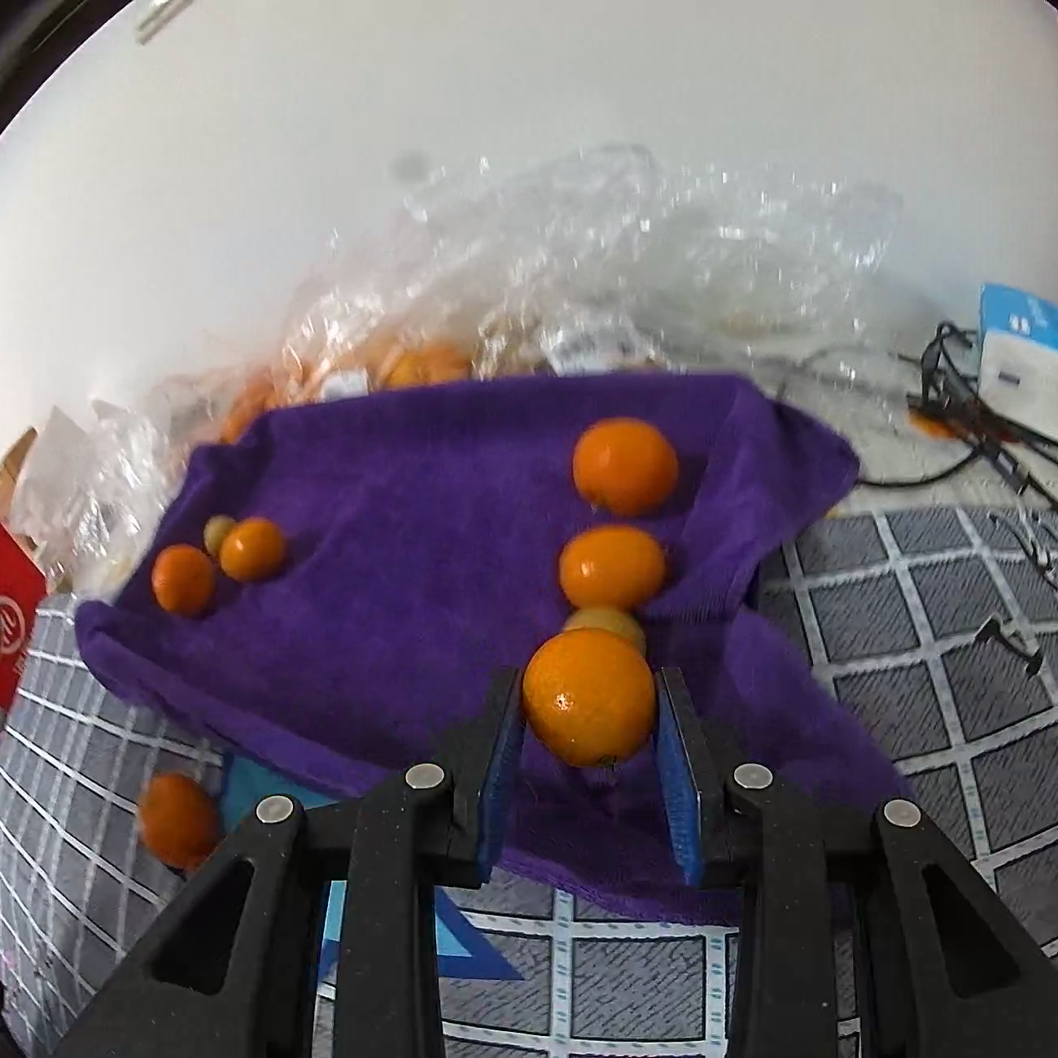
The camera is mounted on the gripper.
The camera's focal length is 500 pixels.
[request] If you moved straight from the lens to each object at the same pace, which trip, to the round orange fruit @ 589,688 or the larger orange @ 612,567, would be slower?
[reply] the larger orange
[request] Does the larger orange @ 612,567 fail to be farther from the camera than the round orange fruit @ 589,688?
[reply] no
